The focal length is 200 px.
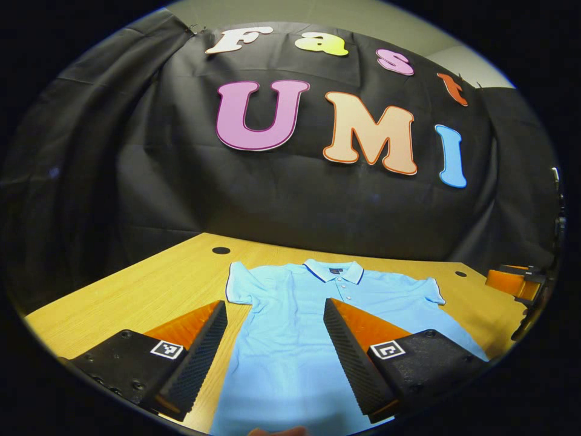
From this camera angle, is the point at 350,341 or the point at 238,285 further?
the point at 238,285

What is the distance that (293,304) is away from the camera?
0.319m

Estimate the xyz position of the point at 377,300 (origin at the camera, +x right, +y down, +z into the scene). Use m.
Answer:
(0.187, 0.196, 0.347)

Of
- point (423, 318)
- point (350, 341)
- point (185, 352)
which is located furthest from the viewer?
point (423, 318)

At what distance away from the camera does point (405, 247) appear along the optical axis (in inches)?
23.36

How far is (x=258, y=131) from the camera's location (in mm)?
544

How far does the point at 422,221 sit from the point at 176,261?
0.760 m

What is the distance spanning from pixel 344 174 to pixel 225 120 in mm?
432

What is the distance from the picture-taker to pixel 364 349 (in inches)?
2.69

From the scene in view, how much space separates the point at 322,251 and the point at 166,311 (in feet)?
1.615

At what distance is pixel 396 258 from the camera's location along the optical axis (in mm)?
606

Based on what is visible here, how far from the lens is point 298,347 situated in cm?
20.7

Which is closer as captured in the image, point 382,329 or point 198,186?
point 382,329

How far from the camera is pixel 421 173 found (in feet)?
1.759

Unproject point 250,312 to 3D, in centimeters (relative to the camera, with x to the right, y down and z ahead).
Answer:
(-6.3, 17.6, 27.7)

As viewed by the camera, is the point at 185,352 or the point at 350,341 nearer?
the point at 185,352

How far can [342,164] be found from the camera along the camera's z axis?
1.829 ft

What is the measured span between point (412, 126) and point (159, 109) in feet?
3.129

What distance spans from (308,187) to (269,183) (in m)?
0.120

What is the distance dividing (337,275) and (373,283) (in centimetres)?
9.4

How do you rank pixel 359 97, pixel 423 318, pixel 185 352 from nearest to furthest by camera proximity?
1. pixel 185 352
2. pixel 423 318
3. pixel 359 97

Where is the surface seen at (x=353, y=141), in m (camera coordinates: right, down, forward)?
(0.199, -0.271, 0.540)

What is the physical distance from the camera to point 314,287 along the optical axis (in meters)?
0.391
